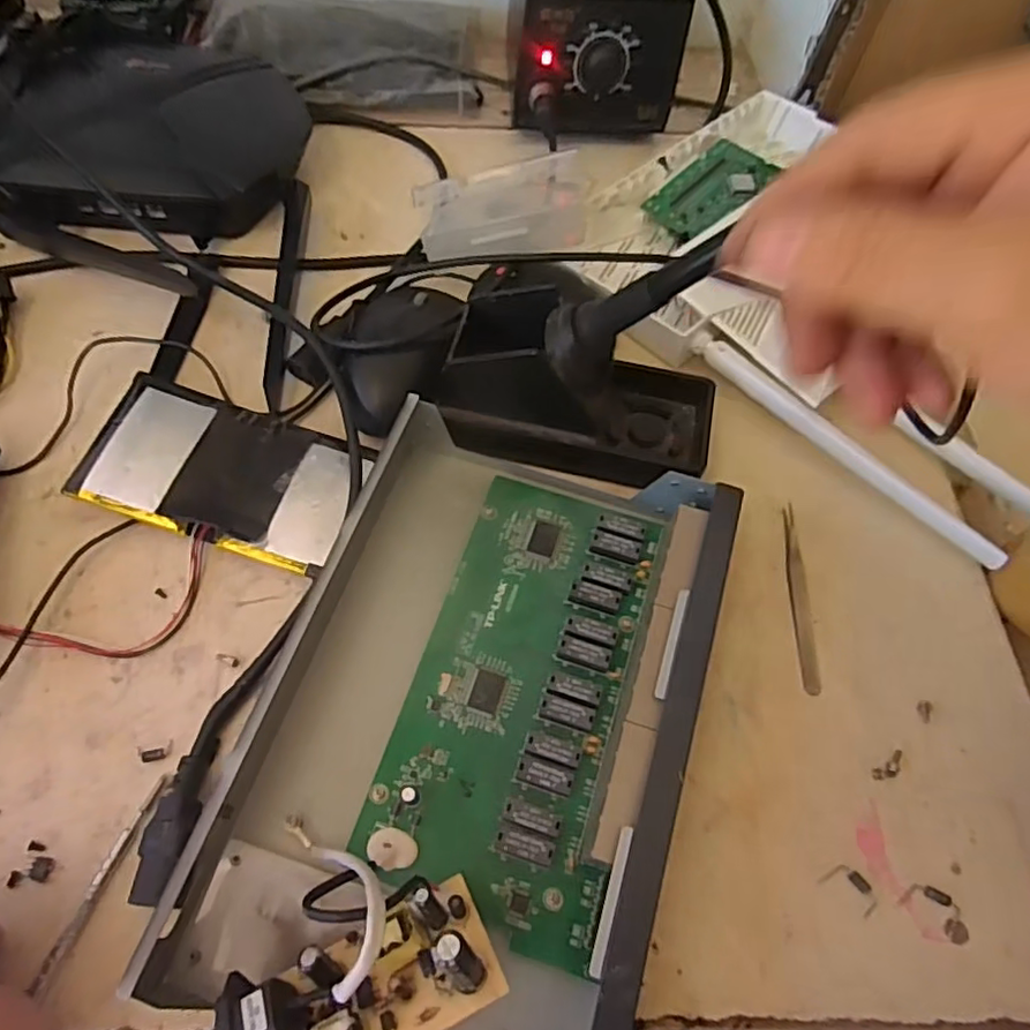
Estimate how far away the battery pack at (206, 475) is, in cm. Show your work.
Opposite edges: (99, 432), (345, 517)
Physical size across the line of sight ≈ 13.9 cm
Size in the image = √((345 − 99)² + (517 − 432)²) = 260 px
Focal length ≈ 680 px
Depth = focal length × physical size / size in the image = 680 × 13.9 / 260 = 36.4 cm
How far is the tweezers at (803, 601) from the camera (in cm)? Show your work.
Opposite edges: (785, 506), (813, 697)
Physical size across the line of sight ≈ 10.2 cm
Size in the image = √((813 − 785)² + (697 − 506)²) = 193 px
Depth = focal length × physical size / size in the image = 680 × 10.2 / 193 = 35.9 cm
